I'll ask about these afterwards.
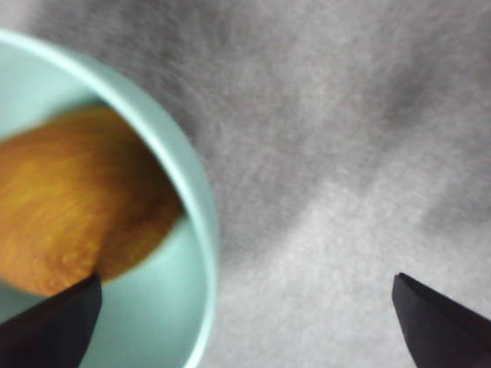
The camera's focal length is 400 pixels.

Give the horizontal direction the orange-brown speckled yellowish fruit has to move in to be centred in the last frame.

Right.

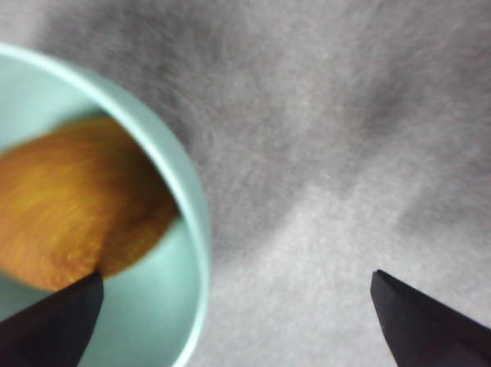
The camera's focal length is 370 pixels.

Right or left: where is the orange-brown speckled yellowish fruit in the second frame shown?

Left.

